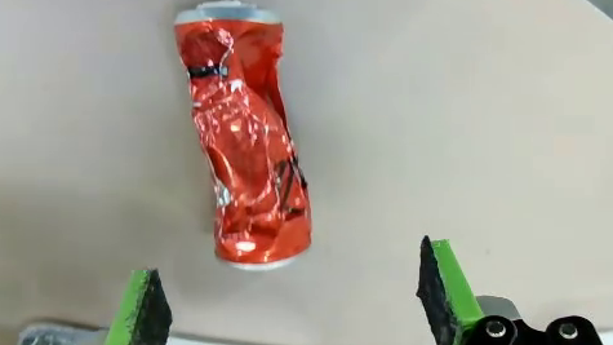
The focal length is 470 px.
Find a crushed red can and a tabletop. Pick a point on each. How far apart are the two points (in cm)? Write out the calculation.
Crushed red can: at (241, 155), depth: about 21.9 cm
Tabletop: at (5, 20), depth: about 21.5 cm
Gap in the image plane: about 14.4 cm
Depth gap = 21.9 - 21.5 = 0.4 cm
Distance = sqrt(gap in the image plane^2 + depth gap^2) = sqrt(14.4^2 + 0.4^2) = 14.4 cm
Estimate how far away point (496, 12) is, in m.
0.278
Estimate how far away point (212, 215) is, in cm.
25.9
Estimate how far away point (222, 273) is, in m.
0.268
